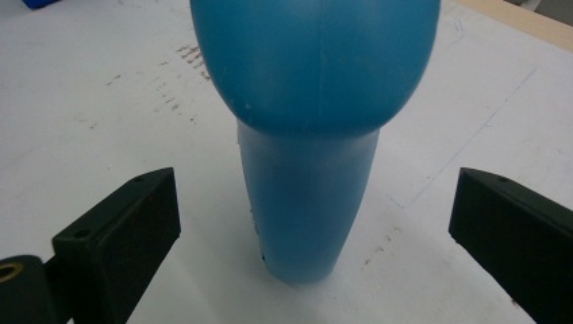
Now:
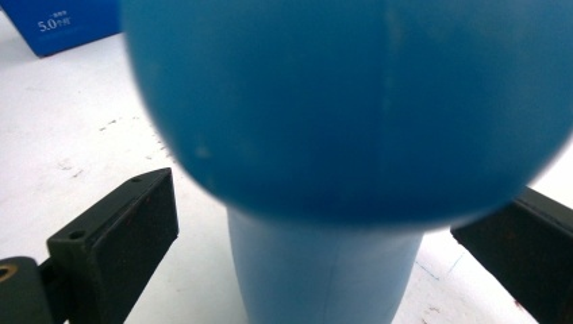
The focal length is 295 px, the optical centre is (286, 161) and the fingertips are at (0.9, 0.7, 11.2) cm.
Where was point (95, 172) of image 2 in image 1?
[109, 123]
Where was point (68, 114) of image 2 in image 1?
[73, 69]
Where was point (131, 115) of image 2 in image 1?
[134, 70]
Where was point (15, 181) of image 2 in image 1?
[37, 133]
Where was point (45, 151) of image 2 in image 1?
[59, 105]
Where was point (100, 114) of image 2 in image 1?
[104, 69]
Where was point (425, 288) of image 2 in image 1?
[391, 214]
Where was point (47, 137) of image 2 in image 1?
[58, 91]
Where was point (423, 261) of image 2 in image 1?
[393, 194]
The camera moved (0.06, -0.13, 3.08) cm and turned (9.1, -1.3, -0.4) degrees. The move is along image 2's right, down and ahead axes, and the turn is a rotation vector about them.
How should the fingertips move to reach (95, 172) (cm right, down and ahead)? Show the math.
Same point in image 1: (109, 123)
Lens distortion: small
Corrected for the turn = (109, 123) rotated by (-9.1, 1.3, 0.4) degrees = (119, 169)
Parallax in x = 119 - 95 = 24 px
Pixels from centre = 119 - 286 = -167 px
Depth = (focal length · move right - pixels from centre · move ahead) / parallax = (295 · 0.06 - (-167) · 3.08) / 24 = (17.7 - (-514.36)) / 24 = 532.06 / 24 = 22.2 cm
Right of the camera = (x - centre x) · depth / focal length = (95 - 286) · 22.2 / 295 = -14.4 cm
Down from the camera = (y - centre y) · depth / focal length = (172 - 161) · 22.2 / 295 = 0.8 cm
Offset = (right, down, depth) - fingertips = (-14.4, 0.8, 22.2) - (0.9, 0.7, 11.2) = (-15.3, 0.1, 11.0) cm
Between the fingers? no
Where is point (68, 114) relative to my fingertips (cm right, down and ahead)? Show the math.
Same point in image 1: (73, 69)
Lens distortion: small
Corrected for the turn = (73, 69) rotated by (-9.1, 1.3, 0.4) degrees = (91, 118)
Parallax in x = 91 - 68 = 23 px
Pixels from centre = 91 - 286 = -195 px
Depth = (focal length · move right - pixels from centre · move ahead) / parallax = (295 · 0.06 - (-195) · 3.08) / 23 = (17.7 - (-600.6)) / 23 = 618.3 / 23 = 26.9 cm
Right of the camera ≈ -20.1 cm
Down from the camera ≈ -4.4 cm
Offset = (right, down, depth) - fingertips = (-20.1, -4.4, 26.9) - (0.9, 0.7, 11.2) = (-21.0, -5.1, 15.7) cm
Between the fingers? no
